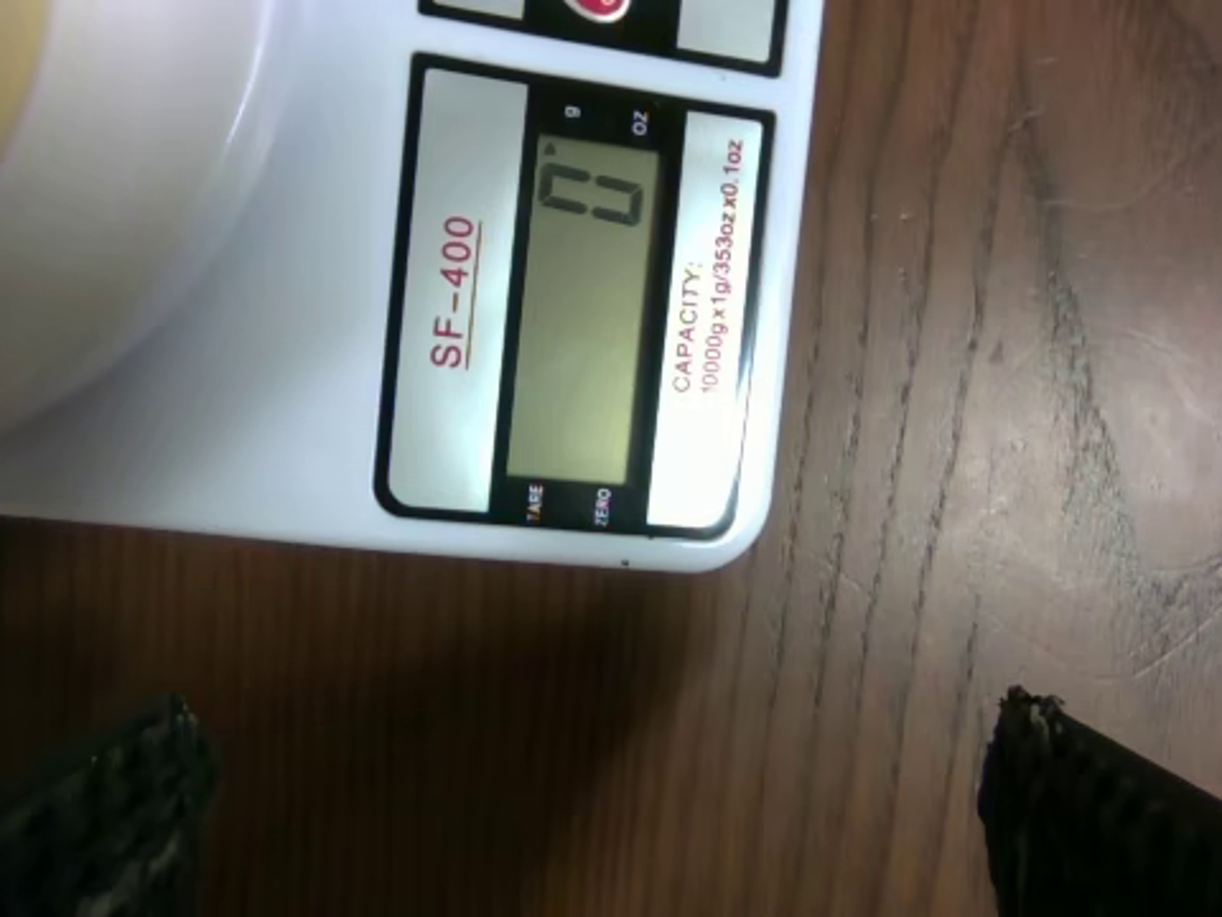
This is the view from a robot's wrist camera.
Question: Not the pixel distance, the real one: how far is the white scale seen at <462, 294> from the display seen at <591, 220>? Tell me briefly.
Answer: Approximately 0.023 m.

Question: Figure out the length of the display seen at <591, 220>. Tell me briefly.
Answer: 0.052 m end to end.

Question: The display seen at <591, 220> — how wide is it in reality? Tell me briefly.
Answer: Around 0.019 m, I'd say.

